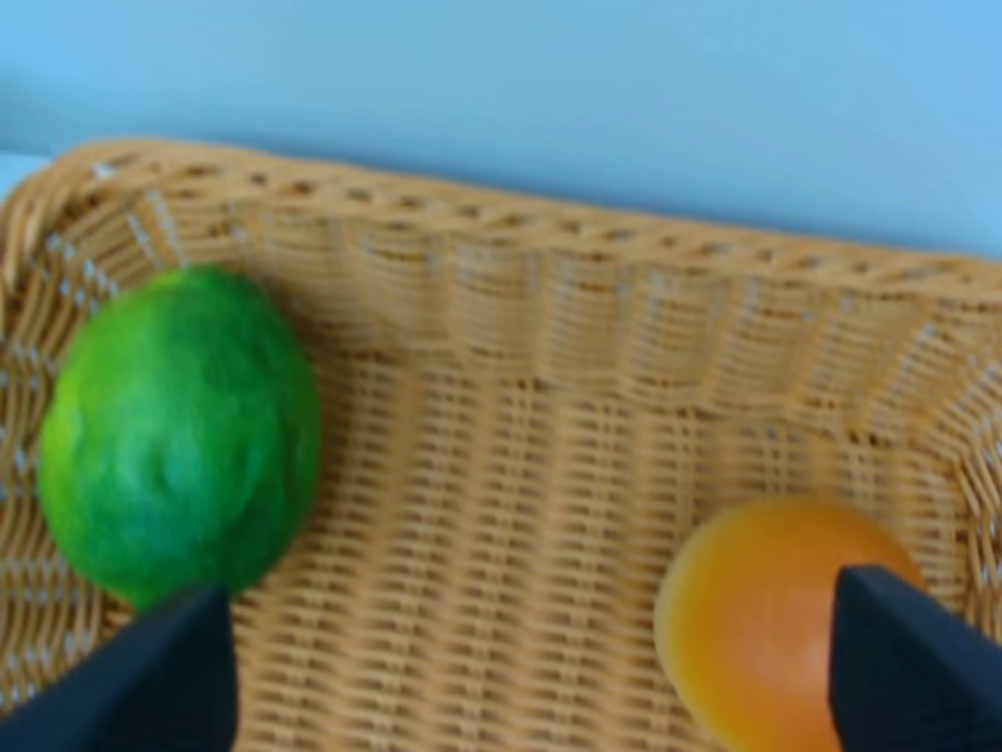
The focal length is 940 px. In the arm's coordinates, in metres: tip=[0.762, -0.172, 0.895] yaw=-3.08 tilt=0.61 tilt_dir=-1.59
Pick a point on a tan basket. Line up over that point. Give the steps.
Tan basket: pixel (558, 379)
Going straight down, the gripper lands at: (485, 606)
Offset right in the picture: about 0.024 m
Offset up in the picture: about 0.071 m
Picture right, in the arm's axes = (cos(yaw), sin(yaw)) = (cos(-3.08), sin(-3.08)) = (-0.998, -0.062)
Picture up, in the arm's axes = (-sin(yaw), cos(yaw)) = (0.062, -0.998)
Move = offset right * picture right + offset up * picture up = 0.024 * (-0.998, -0.062) + 0.071 * (0.062, -0.998) = (-0.020, -0.072) m
New position = tip + move = (0.762, -0.172) + (-0.020, -0.072) = (0.742, -0.244) m
Length of the move = sqrt((-0.020)^2 + (-0.072)^2) = 0.075 m
Already lined up (within 0.02 m)? 0.075 >= 0.02, so no
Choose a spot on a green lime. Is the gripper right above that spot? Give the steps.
Green lime: pixel (179, 469)
Going straight down, the gripper lands at: (485, 606)
Offset right in the picture: about -0.077 m
Offset up in the picture: about 0.035 m
Picture right, in the arm's axes = (cos(yaw), sin(yaw)) = (cos(-3.08), sin(-3.08)) = (-0.998, -0.062)
Picture up, in the arm's axes = (-sin(yaw), cos(yaw)) = (0.062, -0.998)
Move = offset right * picture right + offset up * picture up = -0.077 * (-0.998, -0.062) + 0.035 * (0.062, -0.998) = (0.079, -0.030) m
New position = tip + move = (0.762, -0.172) + (0.079, -0.030) = (0.841, -0.202) m
Length of the move = sqrt(0.079^2 + (-0.030)^2) = 0.085 m
Lined up (within 0.02 m)? 0.085 >= 0.02, so no
